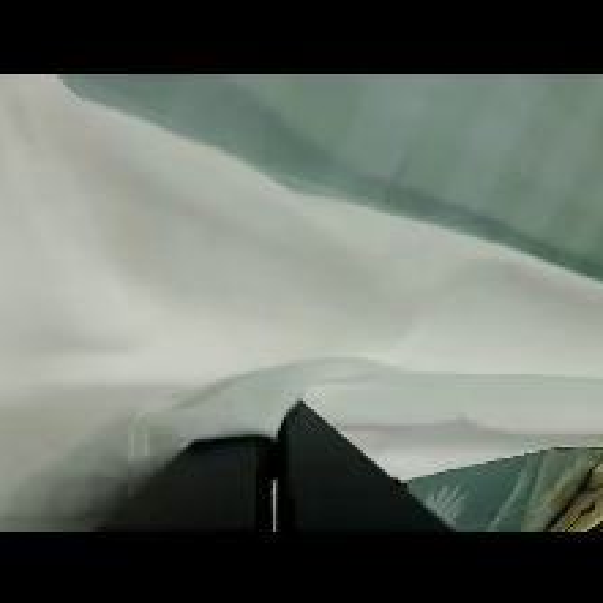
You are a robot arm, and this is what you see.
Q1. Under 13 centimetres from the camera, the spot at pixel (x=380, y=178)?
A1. no

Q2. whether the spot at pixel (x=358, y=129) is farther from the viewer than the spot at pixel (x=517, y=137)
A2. no

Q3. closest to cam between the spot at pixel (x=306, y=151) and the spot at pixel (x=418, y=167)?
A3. spot at pixel (x=306, y=151)

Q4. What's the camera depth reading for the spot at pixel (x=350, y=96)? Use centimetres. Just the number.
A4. 25.4

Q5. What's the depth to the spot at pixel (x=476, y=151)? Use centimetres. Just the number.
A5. 32.0

